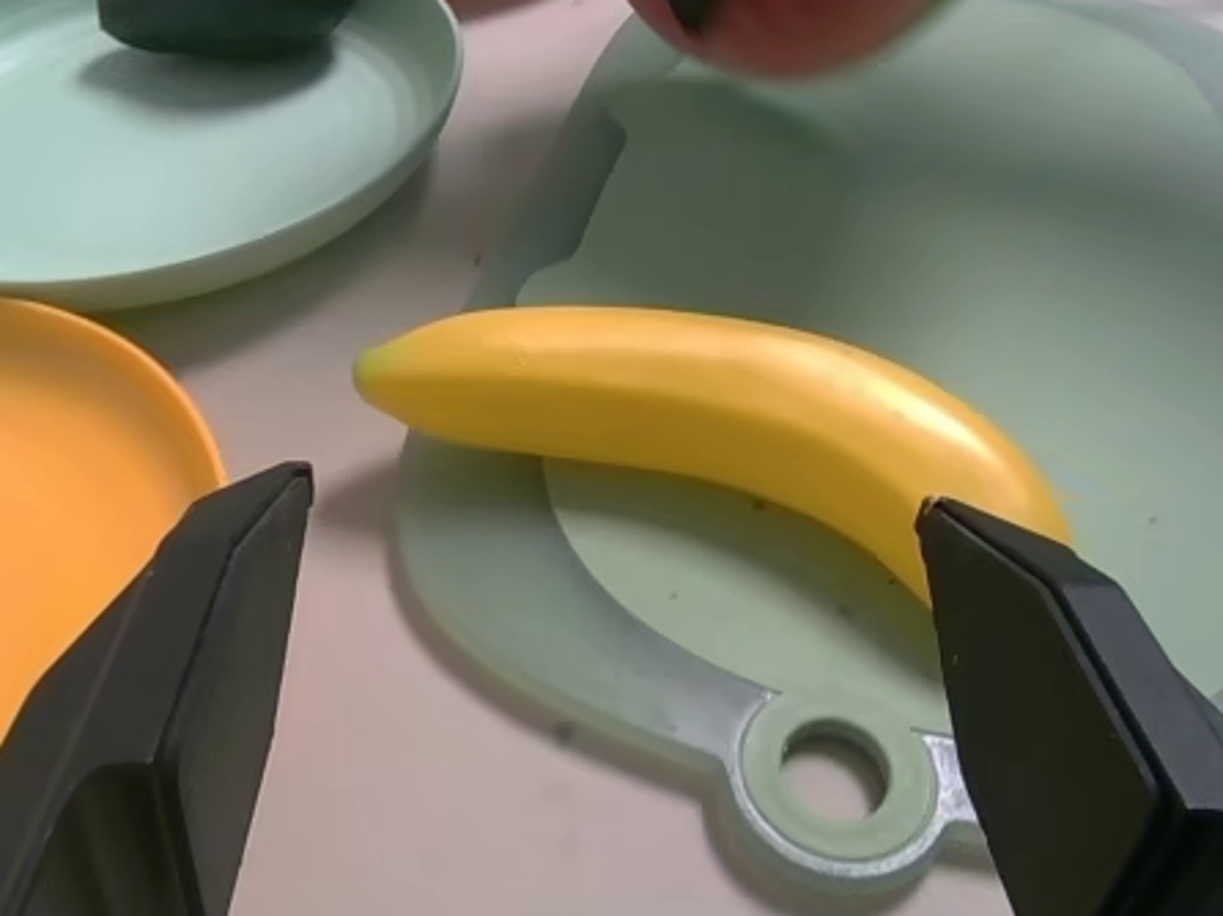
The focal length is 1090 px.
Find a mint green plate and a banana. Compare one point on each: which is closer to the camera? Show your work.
Mint green plate: pixel (6, 149), depth ≈ 35.0 cm
Banana: pixel (810, 423), depth ≈ 21.8 cm
Compare the depths: 21.8 < 35.0
Closer: banana
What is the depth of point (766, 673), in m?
0.212
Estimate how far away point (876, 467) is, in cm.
21.2
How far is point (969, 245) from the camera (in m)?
0.299
